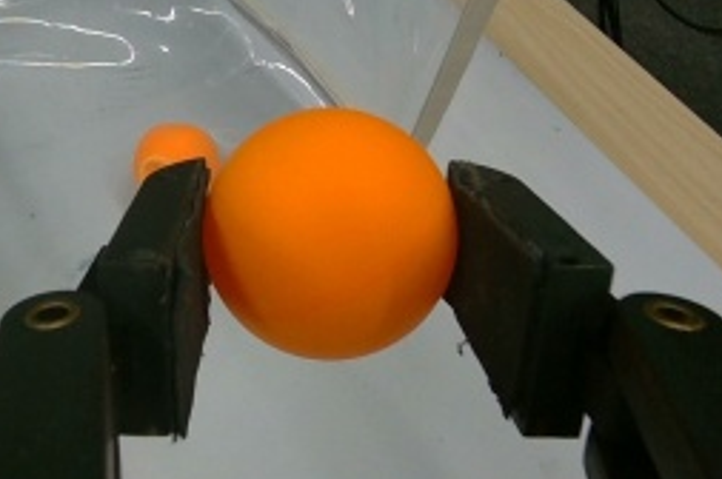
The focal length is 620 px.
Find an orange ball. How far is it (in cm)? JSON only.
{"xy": [329, 238], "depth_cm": 7.9}
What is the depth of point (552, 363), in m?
0.07
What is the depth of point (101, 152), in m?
0.31
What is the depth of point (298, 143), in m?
0.09
